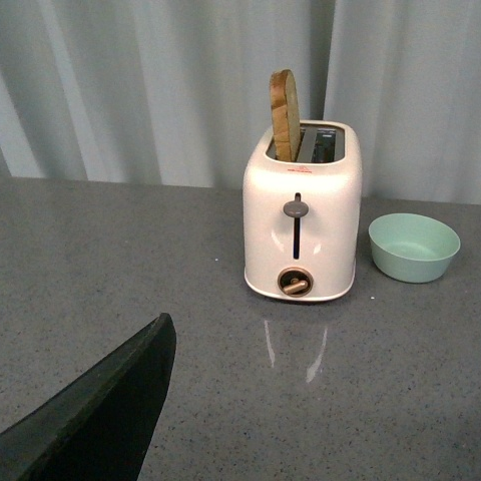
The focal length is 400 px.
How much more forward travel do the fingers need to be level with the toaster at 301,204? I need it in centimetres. 27.3 centimetres.
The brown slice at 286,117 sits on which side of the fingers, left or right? Left.
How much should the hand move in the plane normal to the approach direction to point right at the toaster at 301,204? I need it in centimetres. Left by 0.3 centimetres and down by 8.8 centimetres.
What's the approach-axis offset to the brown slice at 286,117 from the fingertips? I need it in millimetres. 368 millimetres.
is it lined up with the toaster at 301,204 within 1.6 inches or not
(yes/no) No.
